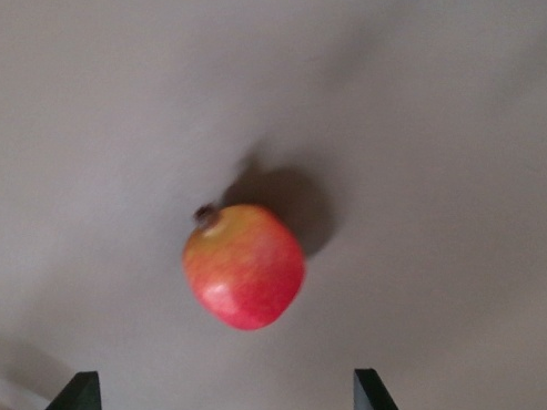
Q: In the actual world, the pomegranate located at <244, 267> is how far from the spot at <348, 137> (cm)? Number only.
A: 9.9
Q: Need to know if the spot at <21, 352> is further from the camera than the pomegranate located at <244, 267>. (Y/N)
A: Y
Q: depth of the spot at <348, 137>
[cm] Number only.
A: 25.9
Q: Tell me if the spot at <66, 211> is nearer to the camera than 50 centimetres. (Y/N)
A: Y
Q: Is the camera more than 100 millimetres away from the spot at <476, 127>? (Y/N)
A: Y
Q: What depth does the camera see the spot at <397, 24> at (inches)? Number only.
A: 8.9
